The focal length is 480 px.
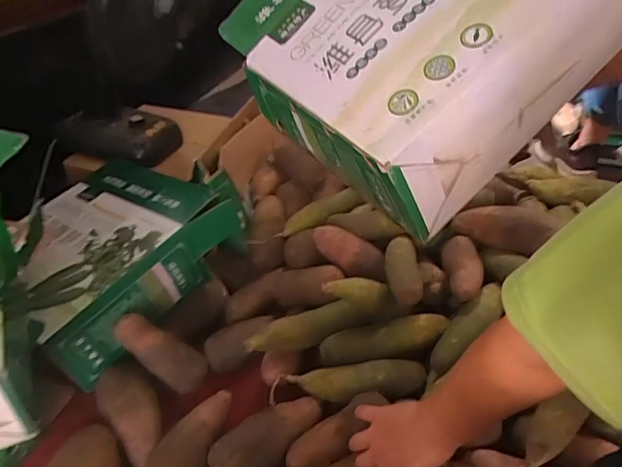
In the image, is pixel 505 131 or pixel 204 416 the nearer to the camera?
pixel 505 131

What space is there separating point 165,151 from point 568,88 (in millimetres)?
852

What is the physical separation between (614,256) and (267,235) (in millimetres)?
707

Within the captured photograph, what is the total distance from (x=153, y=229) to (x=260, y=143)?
1.153 feet

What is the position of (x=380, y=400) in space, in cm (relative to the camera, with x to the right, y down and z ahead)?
(9.3, 22.2, 64.4)

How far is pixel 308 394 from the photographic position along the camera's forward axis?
763mm

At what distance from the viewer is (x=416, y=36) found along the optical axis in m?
0.453

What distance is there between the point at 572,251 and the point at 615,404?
101 millimetres

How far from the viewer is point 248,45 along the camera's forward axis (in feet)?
2.080

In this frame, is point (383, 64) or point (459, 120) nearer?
point (459, 120)

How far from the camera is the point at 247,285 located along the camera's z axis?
2.971ft

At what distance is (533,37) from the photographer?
0.408 m

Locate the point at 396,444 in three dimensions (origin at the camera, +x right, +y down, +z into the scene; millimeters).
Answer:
(94, 231, 530)

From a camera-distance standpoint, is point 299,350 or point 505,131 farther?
point 299,350

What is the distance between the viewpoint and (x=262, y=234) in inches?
36.28

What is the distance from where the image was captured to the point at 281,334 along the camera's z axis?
0.750 meters

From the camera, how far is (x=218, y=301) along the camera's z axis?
0.896m

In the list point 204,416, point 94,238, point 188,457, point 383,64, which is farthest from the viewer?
point 94,238

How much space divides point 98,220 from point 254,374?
406 millimetres

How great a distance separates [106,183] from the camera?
100.1 cm

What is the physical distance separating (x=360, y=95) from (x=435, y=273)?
0.458 m

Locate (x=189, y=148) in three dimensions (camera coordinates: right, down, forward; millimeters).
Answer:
(-307, -214, 1220)

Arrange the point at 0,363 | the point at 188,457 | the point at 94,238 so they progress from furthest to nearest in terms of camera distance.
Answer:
the point at 94,238 → the point at 188,457 → the point at 0,363
